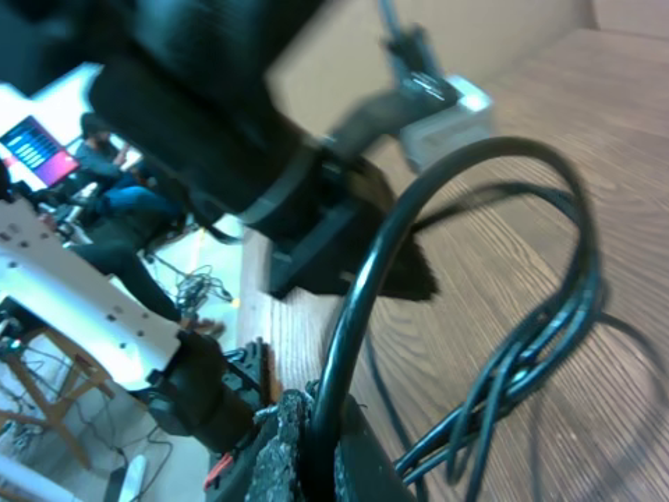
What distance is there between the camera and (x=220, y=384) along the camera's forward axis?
46.3 centimetres

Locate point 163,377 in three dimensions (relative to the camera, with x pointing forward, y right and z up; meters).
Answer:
(0.418, -0.159, -0.117)

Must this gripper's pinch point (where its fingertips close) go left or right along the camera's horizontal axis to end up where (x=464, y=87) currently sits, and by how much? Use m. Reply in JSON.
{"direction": "right", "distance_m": 0.059}

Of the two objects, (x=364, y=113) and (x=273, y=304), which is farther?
(x=273, y=304)

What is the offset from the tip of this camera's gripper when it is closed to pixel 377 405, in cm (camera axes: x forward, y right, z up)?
(38.3, 4.6, -12.8)

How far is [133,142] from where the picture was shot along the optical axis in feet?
0.62

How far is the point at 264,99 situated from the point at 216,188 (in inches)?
1.77

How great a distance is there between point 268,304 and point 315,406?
0.67m

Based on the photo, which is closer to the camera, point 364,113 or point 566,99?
point 364,113

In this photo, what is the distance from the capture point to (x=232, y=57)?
152mm

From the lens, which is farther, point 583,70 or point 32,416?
point 32,416

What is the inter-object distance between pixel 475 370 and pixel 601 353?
11.0 cm

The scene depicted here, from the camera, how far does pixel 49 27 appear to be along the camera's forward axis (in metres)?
0.16

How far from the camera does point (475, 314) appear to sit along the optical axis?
19.58 inches

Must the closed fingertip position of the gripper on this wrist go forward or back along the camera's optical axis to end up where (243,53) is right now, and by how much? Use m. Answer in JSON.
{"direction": "forward", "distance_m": 0.055}

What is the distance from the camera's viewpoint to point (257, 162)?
19.9cm

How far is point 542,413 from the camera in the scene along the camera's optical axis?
38.2cm

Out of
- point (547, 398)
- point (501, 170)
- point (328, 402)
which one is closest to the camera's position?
point (328, 402)

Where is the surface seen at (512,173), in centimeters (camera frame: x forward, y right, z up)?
(64.0, 25.1, 10.9)

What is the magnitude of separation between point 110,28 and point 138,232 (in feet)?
11.64

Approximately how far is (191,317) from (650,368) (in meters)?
2.45

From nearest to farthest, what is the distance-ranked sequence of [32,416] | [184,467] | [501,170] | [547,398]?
[547,398], [501,170], [184,467], [32,416]

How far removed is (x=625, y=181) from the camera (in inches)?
20.64

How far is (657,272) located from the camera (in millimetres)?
421

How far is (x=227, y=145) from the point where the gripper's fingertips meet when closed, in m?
0.13

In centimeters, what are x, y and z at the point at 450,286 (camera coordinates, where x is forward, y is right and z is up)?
(54.9, 14.0, -4.3)

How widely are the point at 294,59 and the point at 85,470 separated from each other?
78.04 inches
